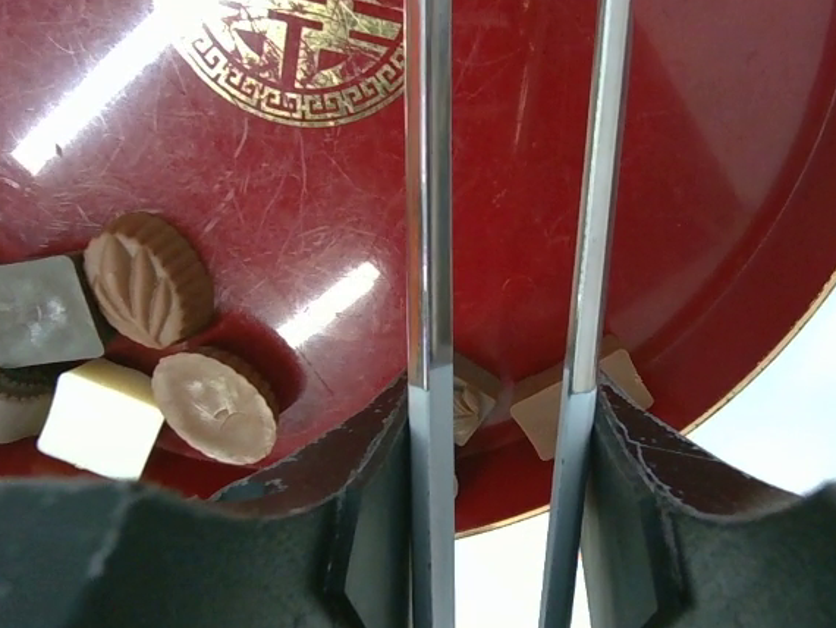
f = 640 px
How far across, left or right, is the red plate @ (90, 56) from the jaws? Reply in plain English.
The sideways correction needed to align the end effector with the red plate @ (90, 56) is 0.100 m left.
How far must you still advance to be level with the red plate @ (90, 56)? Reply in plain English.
The forward distance from the fingertips along the gripper's pointing direction to the red plate @ (90, 56) is 0.060 m.
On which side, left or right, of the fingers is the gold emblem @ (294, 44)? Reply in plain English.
Compared with the jaws, the gold emblem @ (294, 44) is off to the left.
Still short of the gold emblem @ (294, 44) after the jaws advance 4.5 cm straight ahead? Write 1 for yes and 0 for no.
1
